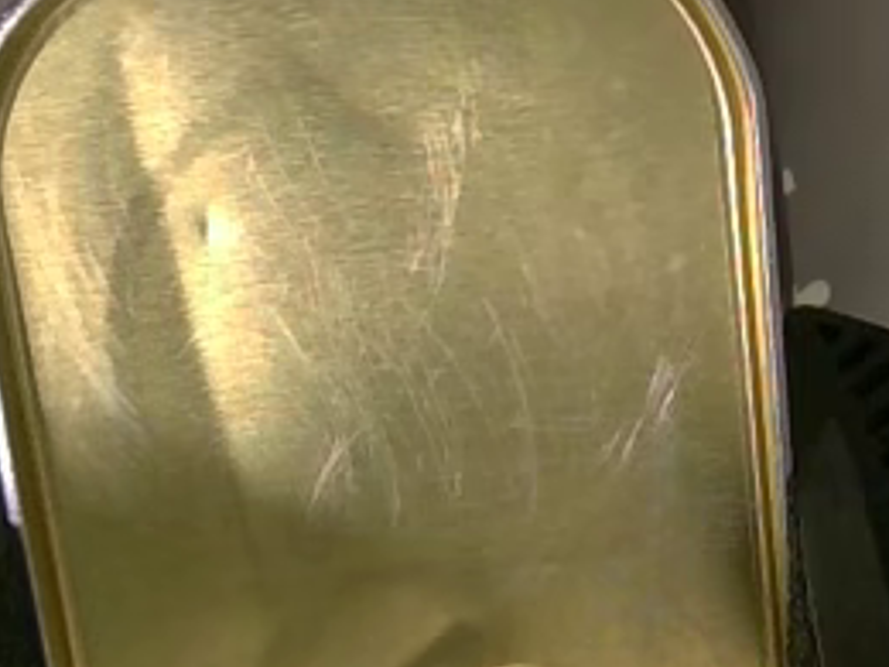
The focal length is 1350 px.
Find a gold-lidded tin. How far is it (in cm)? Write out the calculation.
Location: (367, 234)
Opposite edges: (30, 541), (782, 472)
Size in the image = √((782 − 30)² + (541 − 472)²) = 755 px
Physical size ≈ 5.3 cm
Depth = focal length × physical size ÷ size in the image = 1350 × 5.3 ÷ 755 = 9.5 cm
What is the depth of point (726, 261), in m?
0.096
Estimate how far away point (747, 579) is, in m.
0.098
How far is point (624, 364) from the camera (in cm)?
9.6
